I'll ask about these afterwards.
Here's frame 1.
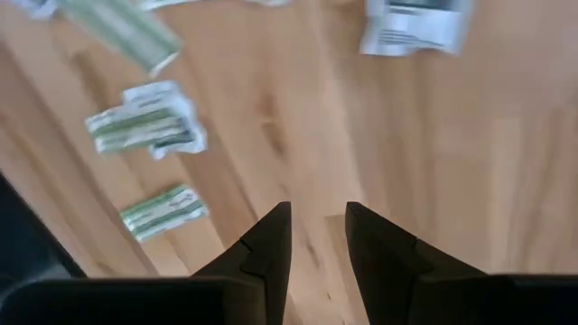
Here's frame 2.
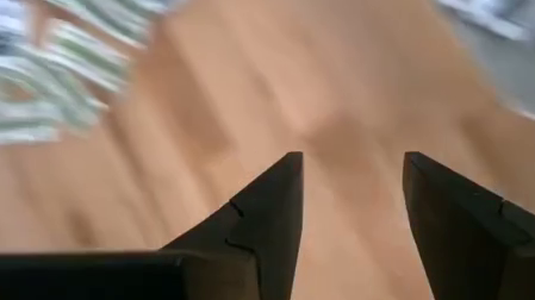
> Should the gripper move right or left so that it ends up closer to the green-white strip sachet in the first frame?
Left
